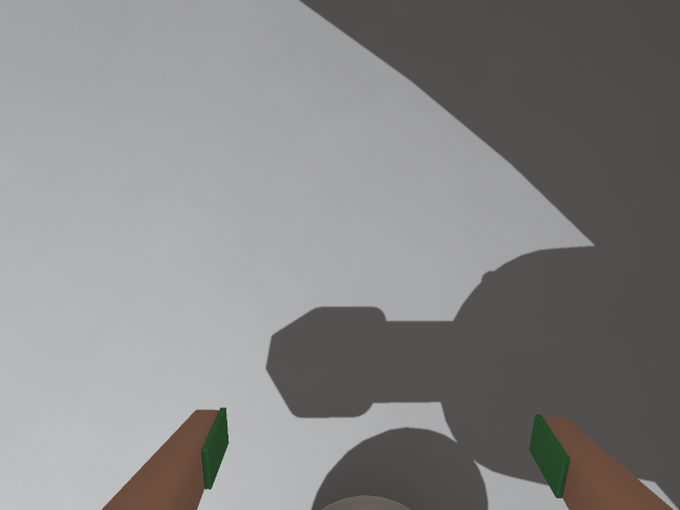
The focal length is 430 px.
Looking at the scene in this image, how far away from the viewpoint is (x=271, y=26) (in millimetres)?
185

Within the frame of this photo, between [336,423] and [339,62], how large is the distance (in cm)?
14.8

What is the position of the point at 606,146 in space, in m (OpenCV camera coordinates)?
(0.114, -0.047, 0.182)

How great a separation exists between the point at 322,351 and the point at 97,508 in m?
0.095

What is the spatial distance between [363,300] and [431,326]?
1.11 inches

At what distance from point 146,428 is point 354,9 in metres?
0.192

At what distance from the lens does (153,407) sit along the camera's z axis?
0.155 metres

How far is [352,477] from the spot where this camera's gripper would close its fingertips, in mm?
48

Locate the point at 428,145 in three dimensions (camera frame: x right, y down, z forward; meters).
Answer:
(0.037, -0.046, 0.179)

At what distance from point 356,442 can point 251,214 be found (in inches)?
3.77

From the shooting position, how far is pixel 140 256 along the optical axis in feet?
0.541

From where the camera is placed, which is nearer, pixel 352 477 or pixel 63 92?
pixel 352 477

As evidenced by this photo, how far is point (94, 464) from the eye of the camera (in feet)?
0.496

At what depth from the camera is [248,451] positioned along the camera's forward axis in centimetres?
15.4

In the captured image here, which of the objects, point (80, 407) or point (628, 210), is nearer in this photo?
point (80, 407)

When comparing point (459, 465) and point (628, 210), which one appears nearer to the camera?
point (459, 465)

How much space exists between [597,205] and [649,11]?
0.326ft

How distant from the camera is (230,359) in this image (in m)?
0.160

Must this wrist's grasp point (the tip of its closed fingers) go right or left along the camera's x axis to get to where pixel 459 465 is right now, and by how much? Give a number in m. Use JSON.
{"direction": "right", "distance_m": 0.033}

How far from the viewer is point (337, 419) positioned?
0.157m

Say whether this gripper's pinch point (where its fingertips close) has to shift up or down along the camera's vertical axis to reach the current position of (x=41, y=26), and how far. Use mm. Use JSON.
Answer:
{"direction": "up", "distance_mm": 146}

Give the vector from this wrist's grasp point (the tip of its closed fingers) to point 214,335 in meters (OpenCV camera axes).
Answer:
(-0.059, -0.018, 0.042)

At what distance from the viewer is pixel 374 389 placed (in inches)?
6.30

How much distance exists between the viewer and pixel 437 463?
0.513ft

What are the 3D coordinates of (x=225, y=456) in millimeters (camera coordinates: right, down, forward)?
(-41, 73, 154)
